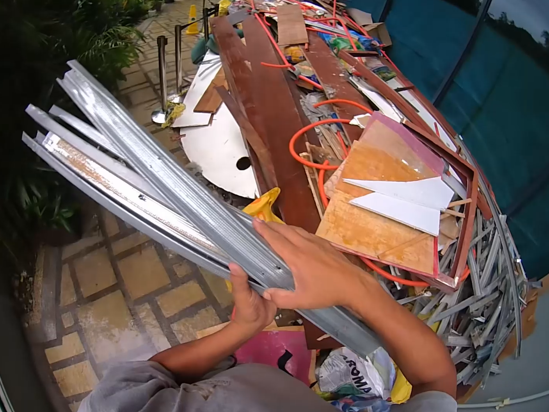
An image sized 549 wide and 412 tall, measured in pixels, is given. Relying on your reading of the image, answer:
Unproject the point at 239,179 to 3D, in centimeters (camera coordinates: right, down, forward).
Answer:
(-25.1, -18.9, 171.5)

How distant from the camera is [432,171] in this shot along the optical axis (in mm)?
1024

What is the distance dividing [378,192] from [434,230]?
0.299 metres

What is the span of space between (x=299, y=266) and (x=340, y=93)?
53.45 inches

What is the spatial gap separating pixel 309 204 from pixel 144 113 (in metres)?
2.093

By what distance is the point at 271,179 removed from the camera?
1345 millimetres

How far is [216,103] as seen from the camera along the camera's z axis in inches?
83.32

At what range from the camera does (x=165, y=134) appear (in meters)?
2.078

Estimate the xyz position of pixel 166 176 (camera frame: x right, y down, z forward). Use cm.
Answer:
(-15.0, -4.1, 30.9)

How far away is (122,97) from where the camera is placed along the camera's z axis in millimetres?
2242

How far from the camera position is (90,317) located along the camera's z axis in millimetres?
1055

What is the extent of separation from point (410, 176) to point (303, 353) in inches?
43.59

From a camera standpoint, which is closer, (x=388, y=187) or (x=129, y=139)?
(x=129, y=139)

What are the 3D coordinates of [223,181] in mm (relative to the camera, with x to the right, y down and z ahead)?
(-379, -179, 1755)

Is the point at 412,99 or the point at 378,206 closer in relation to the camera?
the point at 378,206

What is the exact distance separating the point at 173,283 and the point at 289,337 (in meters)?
0.777

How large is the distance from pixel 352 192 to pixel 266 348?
3.249 feet

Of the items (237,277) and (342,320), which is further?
(342,320)

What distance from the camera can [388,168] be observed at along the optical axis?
3.216 feet

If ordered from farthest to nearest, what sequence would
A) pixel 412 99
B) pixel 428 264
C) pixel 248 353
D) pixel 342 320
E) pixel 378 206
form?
pixel 412 99
pixel 248 353
pixel 378 206
pixel 428 264
pixel 342 320

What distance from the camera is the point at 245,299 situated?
336 millimetres

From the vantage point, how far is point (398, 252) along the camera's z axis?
2.654ft

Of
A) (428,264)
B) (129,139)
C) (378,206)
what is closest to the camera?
(129,139)
